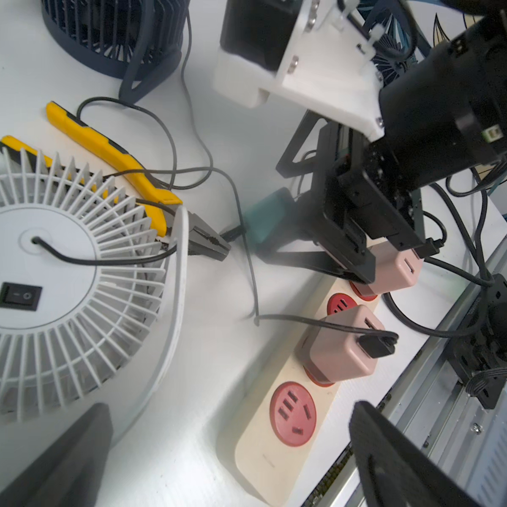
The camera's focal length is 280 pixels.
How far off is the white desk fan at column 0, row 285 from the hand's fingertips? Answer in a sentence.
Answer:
The Euclidean distance from the gripper fingertips to the white desk fan at column 0, row 285 is 11 centimetres.
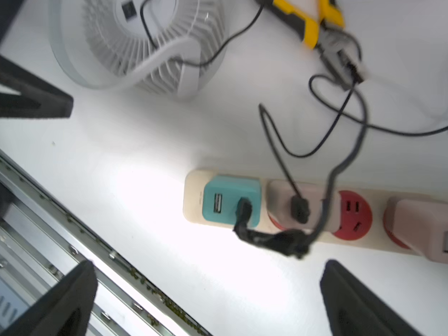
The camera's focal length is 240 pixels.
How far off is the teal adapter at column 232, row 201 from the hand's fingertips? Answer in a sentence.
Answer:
The Euclidean distance from the gripper fingertips to the teal adapter at column 232, row 201 is 7 centimetres.
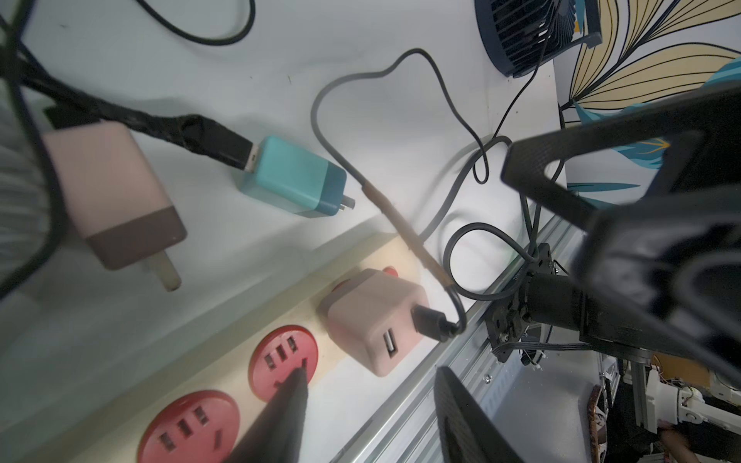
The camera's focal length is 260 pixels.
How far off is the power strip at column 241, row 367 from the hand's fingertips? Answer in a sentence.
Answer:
The Euclidean distance from the gripper fingertips to the power strip at column 241, row 367 is 7 centimetres.
